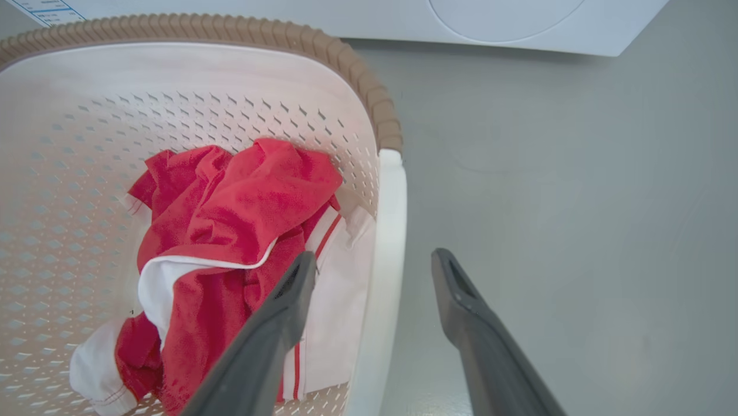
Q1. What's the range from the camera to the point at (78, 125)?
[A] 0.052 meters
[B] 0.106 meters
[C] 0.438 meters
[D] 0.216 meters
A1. [D] 0.216 meters

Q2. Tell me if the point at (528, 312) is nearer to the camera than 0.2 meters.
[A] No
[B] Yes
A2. [A] No

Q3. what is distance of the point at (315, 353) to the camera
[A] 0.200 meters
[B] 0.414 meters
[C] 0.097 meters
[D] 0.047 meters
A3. [A] 0.200 meters

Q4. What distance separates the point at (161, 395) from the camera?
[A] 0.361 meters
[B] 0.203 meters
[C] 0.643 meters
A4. [B] 0.203 meters

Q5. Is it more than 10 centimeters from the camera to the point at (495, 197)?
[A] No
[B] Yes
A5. [B] Yes

